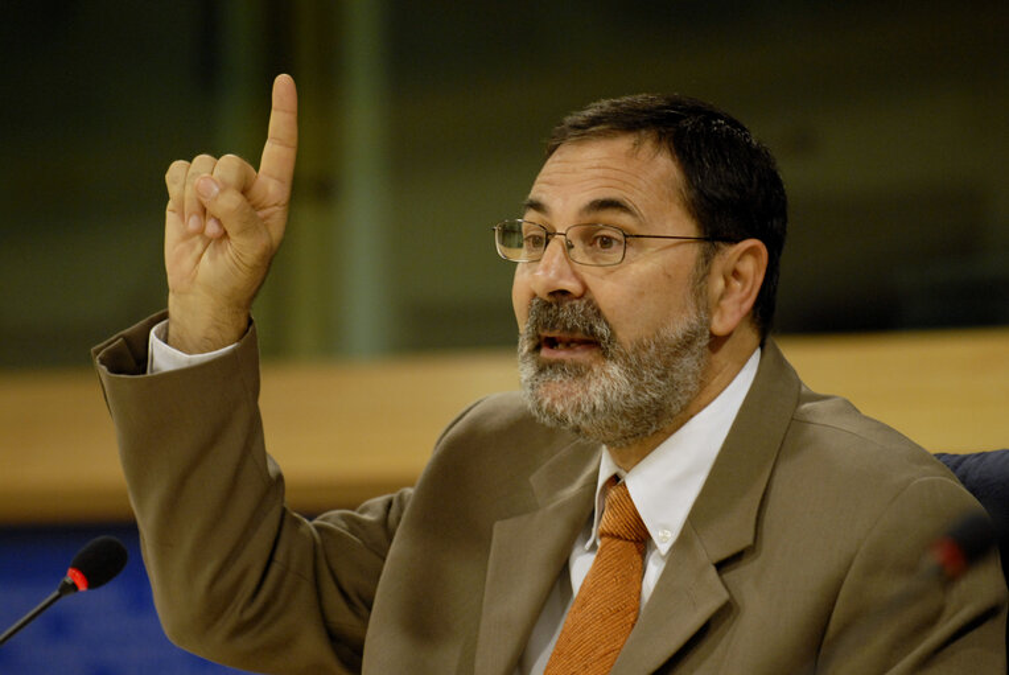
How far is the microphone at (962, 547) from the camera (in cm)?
405.2
